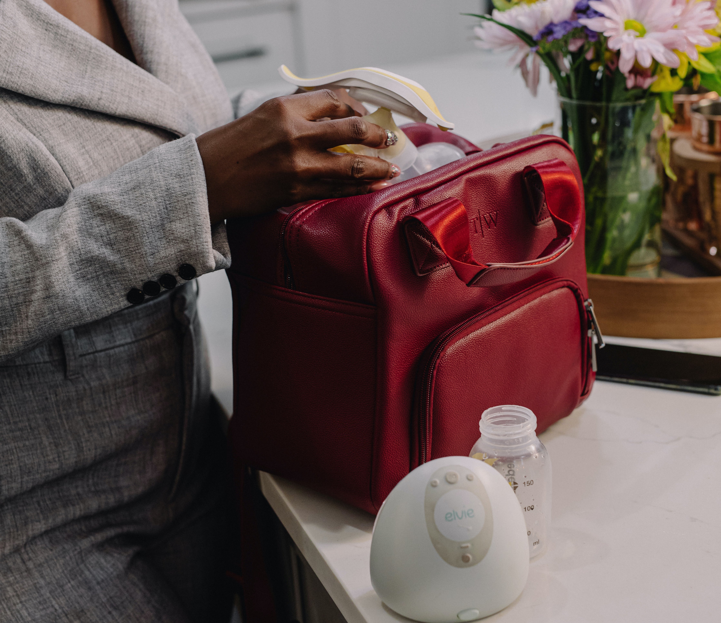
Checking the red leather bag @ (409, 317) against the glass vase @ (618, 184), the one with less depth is the red leather bag.
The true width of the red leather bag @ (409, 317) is 23 centimetres.
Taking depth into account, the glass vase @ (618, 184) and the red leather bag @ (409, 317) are 41 centimetres apart.
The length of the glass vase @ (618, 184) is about 19 centimetres.
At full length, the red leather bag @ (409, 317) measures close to 34 centimetres.
